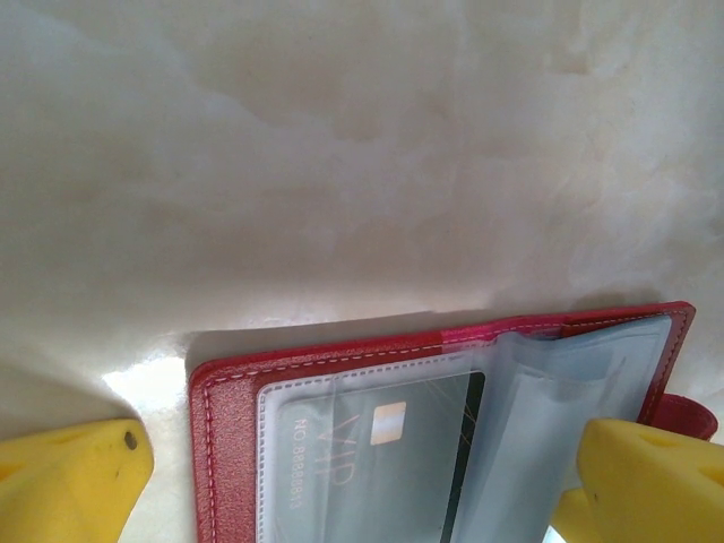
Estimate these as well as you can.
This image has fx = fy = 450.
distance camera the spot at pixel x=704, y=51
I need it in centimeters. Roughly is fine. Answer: 12
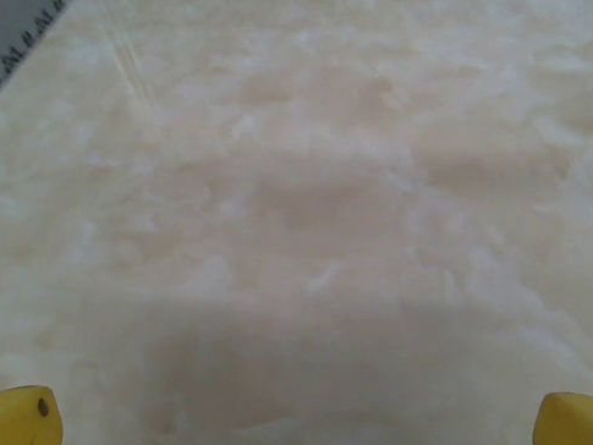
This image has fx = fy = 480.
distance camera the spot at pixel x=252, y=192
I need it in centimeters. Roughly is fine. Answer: 23
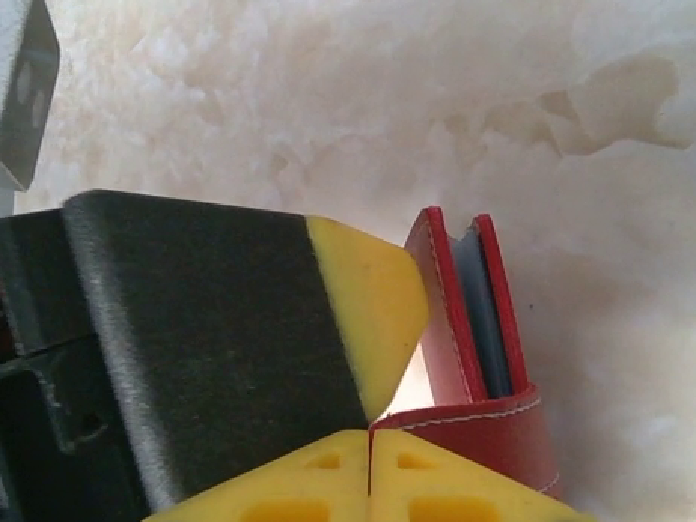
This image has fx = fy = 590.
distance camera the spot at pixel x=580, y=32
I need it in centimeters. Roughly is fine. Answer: 17
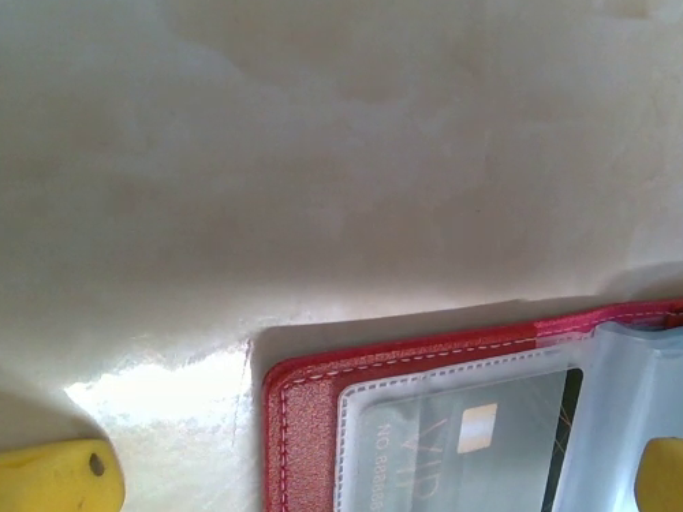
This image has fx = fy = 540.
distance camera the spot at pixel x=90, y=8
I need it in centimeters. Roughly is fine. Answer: 7
